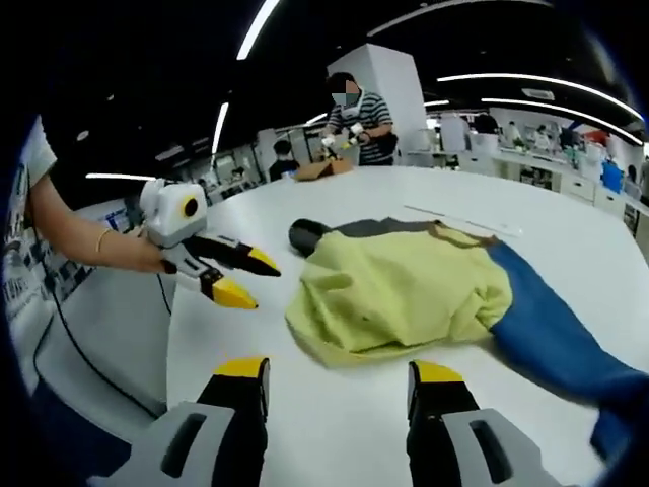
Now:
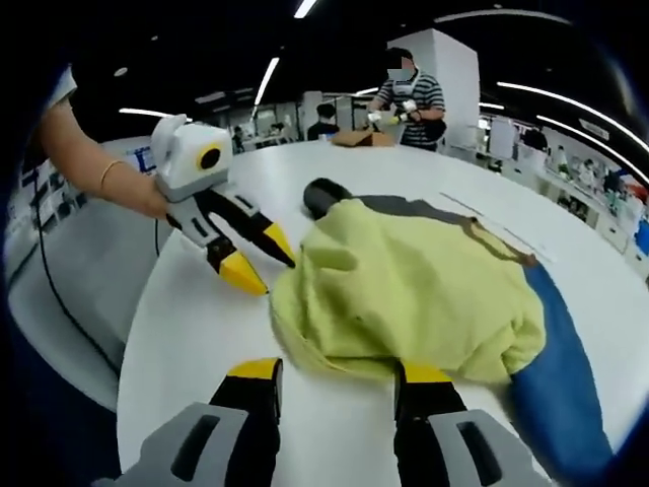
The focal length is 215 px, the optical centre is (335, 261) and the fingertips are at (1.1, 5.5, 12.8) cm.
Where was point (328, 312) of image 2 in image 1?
[341, 321]
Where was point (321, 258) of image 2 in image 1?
[323, 284]
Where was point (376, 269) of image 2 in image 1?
[367, 282]
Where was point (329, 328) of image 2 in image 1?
[345, 332]
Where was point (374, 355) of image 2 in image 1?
[382, 343]
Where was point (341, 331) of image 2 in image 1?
[354, 332]
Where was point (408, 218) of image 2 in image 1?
[381, 236]
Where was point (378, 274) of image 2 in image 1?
[369, 285]
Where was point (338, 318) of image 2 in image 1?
[349, 323]
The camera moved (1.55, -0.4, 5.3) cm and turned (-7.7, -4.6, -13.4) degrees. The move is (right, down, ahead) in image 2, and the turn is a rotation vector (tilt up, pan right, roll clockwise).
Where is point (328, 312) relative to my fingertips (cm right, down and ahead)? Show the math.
Same point in image 1: (341, 321)
Lens distortion: small
Corrected for the turn = (341, 321) rotated by (7.7, 4.6, 13.4) degrees = (347, 293)
Disparity in x = 347 - 328 = 19 px
Pixels from centre = 347 - 335 = 12 px
Depth = (focal length * move right - pixels from centre * move ahead) / disparity = (215 * 1.55 - 12 * 5.3) / 19 = (333.25 - 63.6) / 19 = 269.65 / 19 = 14.2 cm
Right of the camera = (x - centre x) * depth / focal length = (328 - 335) * 14.2 / 215 = -0.5 cm
Down from the camera = (y - centre y) * depth / focal length = (312 - 261) * 14.2 / 215 = 3.4 cm
Offset = (right, down, depth) - fingertips = (-0.5, 3.4, 14.2) - (1.1, 5.5, 12.8) = (-1.6, -2.1, 1.4) cm
Is that point where the fingertips would close? no
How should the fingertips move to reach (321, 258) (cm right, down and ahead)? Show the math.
Same point in image 1: (323, 284)
Lens distortion: small
Corrected for the turn = (323, 284) rotated by (7.7, 4.6, 13.4) degrees = (339, 254)
Disparity in x = 339 - 321 = 18 px
Pixels from centre = 339 - 335 = 4 px
Depth = (focal length * move right - pixels from centre * move ahead) / disparity = (215 * 1.55 - 4 * 5.3) / 18 = (333.25 - 21.2) / 18 = 312.05 / 18 = 17.3 cm
Right of the camera = (x - centre x) * depth / focal length = (321 - 335) * 17.3 / 215 = -1.1 cm
Down from the camera = (y - centre y) * depth / focal length = (258 - 261) * 17.3 / 215 = -0.2 cm
Offset = (right, down, depth) - fingertips = (-1.1, -0.2, 17.3) - (1.1, 5.5, 12.8) = (-2.2, -5.7, 4.5) cm
Is that point where the fingertips would close? no
